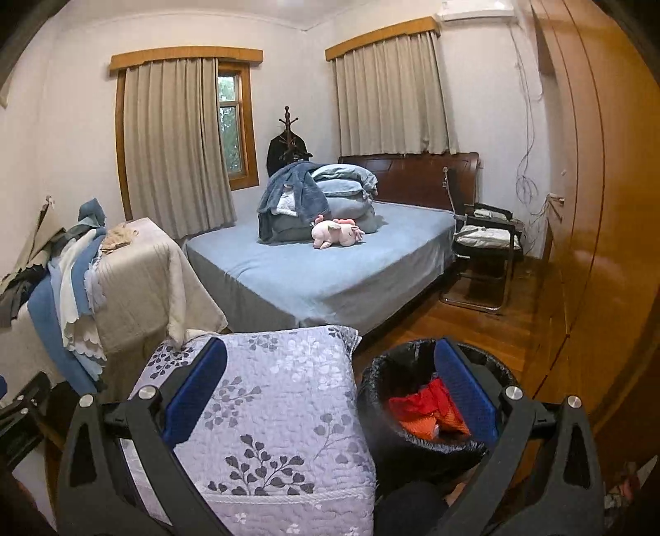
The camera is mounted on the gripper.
The depth of the point at [486, 222] is 1.28 m.
The depth of the point at [238, 210] is 2.85 m.
The depth of the point at [437, 75] is 1.80 m.
